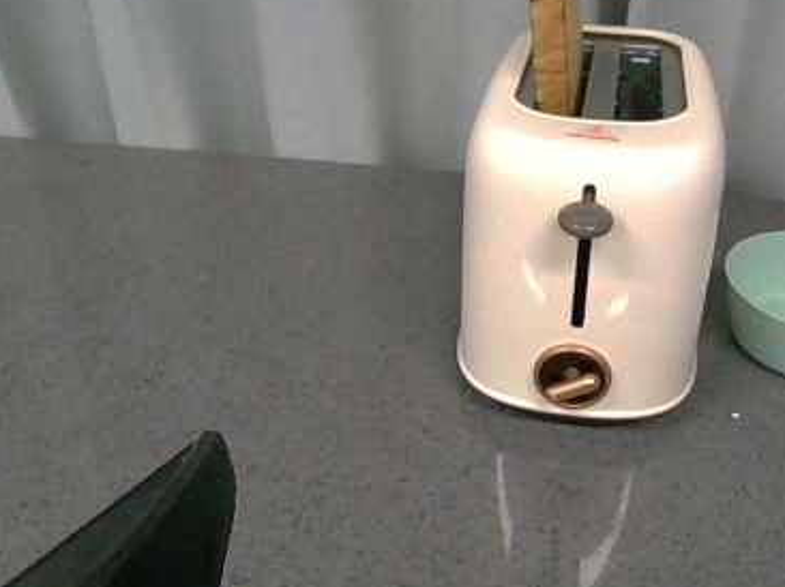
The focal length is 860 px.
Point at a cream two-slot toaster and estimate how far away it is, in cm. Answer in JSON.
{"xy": [593, 206], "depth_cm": 37.0}
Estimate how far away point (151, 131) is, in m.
0.765
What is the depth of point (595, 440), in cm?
45.5
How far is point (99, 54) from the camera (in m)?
0.723
